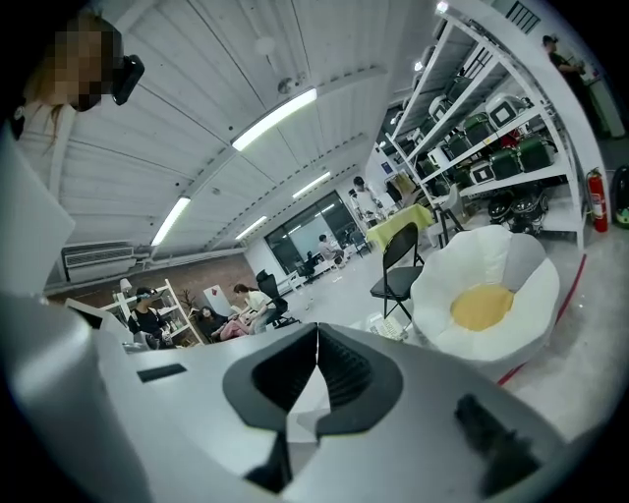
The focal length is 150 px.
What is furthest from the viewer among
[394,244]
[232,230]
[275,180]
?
[232,230]

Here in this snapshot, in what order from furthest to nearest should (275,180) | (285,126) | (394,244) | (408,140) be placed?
(408,140), (275,180), (285,126), (394,244)

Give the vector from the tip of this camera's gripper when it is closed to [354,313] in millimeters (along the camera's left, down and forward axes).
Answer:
(-482, 745, 1749)

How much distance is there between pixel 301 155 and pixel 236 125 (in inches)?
68.42

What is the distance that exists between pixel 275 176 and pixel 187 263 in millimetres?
3454

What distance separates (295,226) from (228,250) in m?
2.44

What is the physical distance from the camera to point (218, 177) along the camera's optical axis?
2162mm

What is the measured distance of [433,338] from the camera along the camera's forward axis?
1.982 feet

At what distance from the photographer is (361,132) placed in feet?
10.15

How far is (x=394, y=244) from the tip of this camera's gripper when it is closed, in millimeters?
905

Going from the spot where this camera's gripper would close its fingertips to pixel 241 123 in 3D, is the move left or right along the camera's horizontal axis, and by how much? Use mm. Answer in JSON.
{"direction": "left", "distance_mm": 1013}

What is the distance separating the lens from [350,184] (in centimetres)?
480.7

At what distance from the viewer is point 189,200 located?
67.72 inches

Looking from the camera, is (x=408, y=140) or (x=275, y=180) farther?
(x=408, y=140)

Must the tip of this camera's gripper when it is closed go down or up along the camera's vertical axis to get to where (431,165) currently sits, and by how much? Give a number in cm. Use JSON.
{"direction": "up", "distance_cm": 130.3}

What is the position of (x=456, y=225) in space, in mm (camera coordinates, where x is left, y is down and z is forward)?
(-1425, -287, 1200)

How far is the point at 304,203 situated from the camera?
4790mm

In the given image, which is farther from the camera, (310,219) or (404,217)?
(310,219)

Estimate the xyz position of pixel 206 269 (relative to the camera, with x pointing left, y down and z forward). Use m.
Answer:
(3.423, 0.506, 3.965)

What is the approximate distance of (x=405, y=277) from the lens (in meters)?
1.09

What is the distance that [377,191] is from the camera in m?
4.97

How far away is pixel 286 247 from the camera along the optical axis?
4.80 meters

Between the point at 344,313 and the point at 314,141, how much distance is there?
3333 millimetres

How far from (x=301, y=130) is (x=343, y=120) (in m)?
0.99

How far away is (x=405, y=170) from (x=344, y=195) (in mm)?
2721

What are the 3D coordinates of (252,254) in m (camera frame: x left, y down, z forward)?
(2.193, 0.057, 4.720)

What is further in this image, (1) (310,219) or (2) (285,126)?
(1) (310,219)
